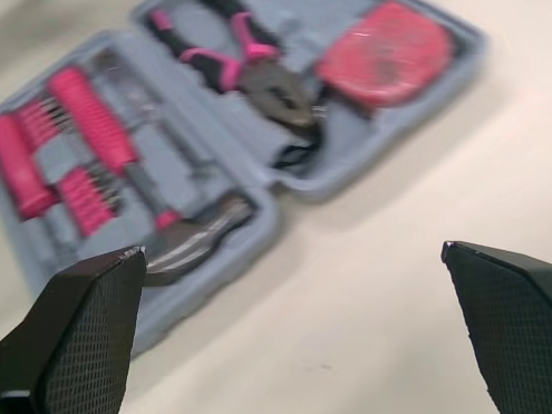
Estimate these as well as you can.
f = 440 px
Prompt: Compute the depth of point [342, 292] in camera coordinates.
Response: 18.9 cm

Prompt: Could you work out the distance between point [318, 411] and point [73, 330]?
Response: 13.1 cm

Prompt: camera-to-point [318, 411] minus camera-to-point [478, 339]?
Response: 7.9 cm

Prompt: How far is point [531, 359] from me, looking through this camera?
Response: 7.2 cm

Prompt: Under 40 cm from the camera, point [261, 97]?
Response: yes

